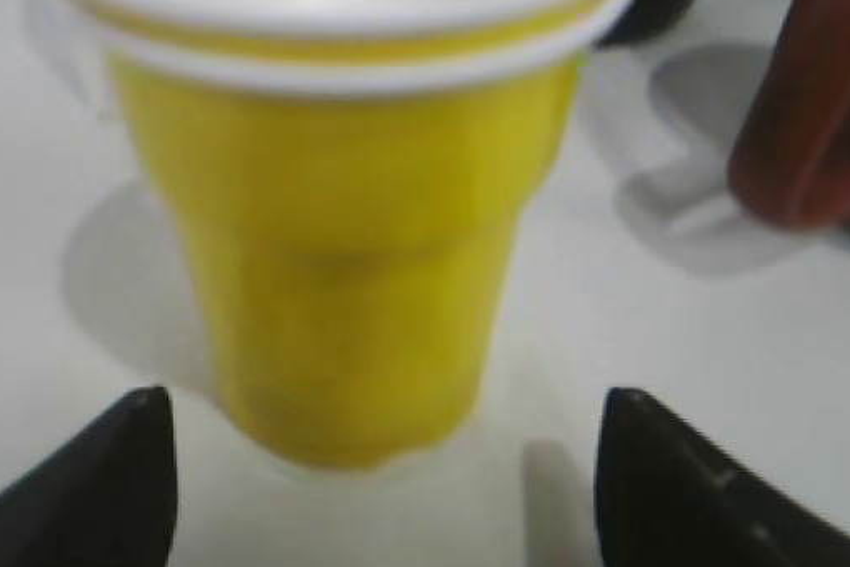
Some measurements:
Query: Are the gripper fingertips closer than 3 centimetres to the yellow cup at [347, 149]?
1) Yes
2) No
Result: 2) No
